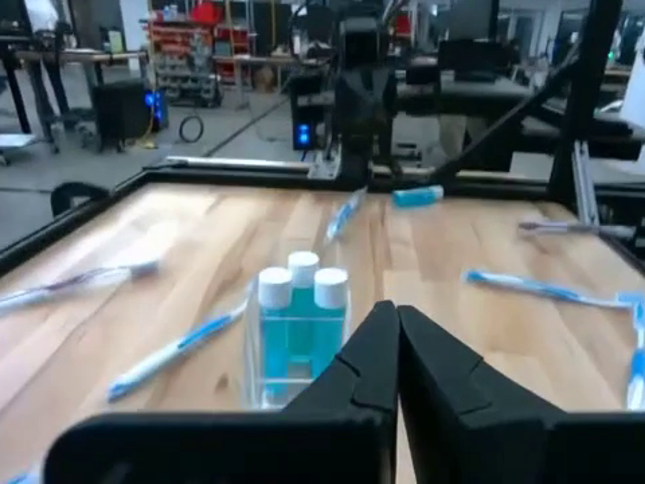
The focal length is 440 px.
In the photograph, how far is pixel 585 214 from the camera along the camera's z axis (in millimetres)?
506

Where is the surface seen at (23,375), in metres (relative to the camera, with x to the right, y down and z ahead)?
(-0.204, 0.092, 0.311)

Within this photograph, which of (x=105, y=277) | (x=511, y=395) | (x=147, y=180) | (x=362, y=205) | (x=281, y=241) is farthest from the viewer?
(x=147, y=180)

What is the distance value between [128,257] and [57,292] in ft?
0.230

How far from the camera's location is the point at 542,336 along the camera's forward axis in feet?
1.064

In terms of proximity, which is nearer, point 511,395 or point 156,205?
point 511,395

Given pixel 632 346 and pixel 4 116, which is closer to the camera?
pixel 632 346

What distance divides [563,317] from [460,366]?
1.076 ft

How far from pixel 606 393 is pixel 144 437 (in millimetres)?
324

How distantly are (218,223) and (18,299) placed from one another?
0.199m

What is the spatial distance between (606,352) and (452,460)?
31.7 centimetres

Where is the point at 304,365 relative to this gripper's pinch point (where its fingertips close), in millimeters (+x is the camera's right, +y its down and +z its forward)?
(-30, 64, 190)

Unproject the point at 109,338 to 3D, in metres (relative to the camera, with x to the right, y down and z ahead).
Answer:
(-0.161, 0.073, 0.342)

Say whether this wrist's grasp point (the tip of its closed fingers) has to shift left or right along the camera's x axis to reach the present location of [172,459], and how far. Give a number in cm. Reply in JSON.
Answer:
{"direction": "left", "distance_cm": 3.1}

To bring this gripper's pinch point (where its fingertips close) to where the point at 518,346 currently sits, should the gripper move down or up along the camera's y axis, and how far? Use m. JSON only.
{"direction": "down", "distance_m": 0.059}

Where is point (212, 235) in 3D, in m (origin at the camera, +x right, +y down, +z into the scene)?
(-0.118, -0.006, 0.485)

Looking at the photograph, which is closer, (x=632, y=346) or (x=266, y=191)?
(x=632, y=346)

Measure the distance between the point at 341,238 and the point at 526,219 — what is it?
0.738 feet

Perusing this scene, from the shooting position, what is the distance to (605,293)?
1.216 ft

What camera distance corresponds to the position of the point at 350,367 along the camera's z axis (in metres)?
0.071

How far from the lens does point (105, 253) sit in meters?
0.457

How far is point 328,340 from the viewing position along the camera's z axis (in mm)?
294

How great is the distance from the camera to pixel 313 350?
0.296 meters

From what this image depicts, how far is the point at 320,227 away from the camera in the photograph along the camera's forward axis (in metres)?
0.495

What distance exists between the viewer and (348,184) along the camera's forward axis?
1.963 feet

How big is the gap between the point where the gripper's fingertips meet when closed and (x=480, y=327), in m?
0.257

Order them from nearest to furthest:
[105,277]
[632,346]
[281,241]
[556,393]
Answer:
[556,393] < [632,346] < [105,277] < [281,241]
